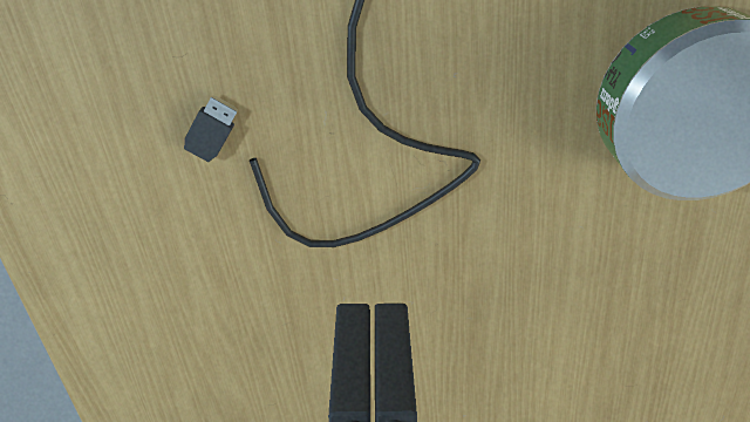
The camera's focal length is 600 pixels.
how much do we shift the wrist sideways to center the fingers on the can located at column 682, row 104
Measure in m. No need to be exact. -> 0.13 right
Is the gripper pointing at the point at column 327, row 100 tightly enough, meaning within 0.01 metres? (yes/no) -> No
my fingertips and the plug located at column 210, row 129, less than 0.12 metres apart? (yes/no) -> No
How much should the end effector move right or left, up or down, and forward or back to get to the point at column 233, row 13, in m? No need to be exact. -> 0.06 left, 0.04 up and 0.18 forward
Am I, at my fingertips, closer than 0.13 metres to the point at column 368, row 134? (yes/no) -> No
Along the approach axis only, how far from the fingertips to the can located at column 682, row 104, in m? No need to be exact. Number only. -> 0.14
